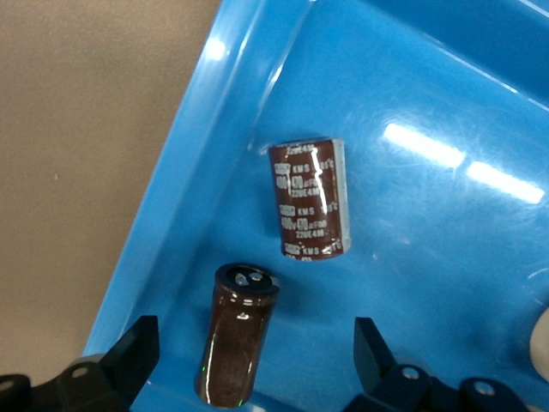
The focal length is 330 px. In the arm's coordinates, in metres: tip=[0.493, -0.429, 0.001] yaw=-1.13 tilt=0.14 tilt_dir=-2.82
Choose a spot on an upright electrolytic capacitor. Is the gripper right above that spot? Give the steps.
Upright electrolytic capacitor: at (238, 342)
Spot straight below the gripper: (256, 335)
Error right in the image ~ -0.006 m
Error up in the image ~ 0.011 m, after correcting for the viewing angle (in raw pixels, the point is below the landing spot)
Image right, in the arm's axes = (cos(yaw), sin(yaw)) = (cos(-1.13), sin(-1.13)) = (0.427, -0.904)
Image up, in the arm's axes = (-sin(yaw), cos(yaw)) = (0.904, 0.427)
Move = error right * image right + error up * image up = -0.006 * (0.427, -0.904) + 0.011 * (0.904, 0.427) = (0.007, 0.010) m
New position = tip + move = (0.493, -0.429) + (0.007, 0.010) = (0.500, -0.419) m
Length of the move = sqrt(0.007**2 + 0.010**2) = 0.012 m
Lined up (within 0.02 m)? 0.012 < 0.02, so yes
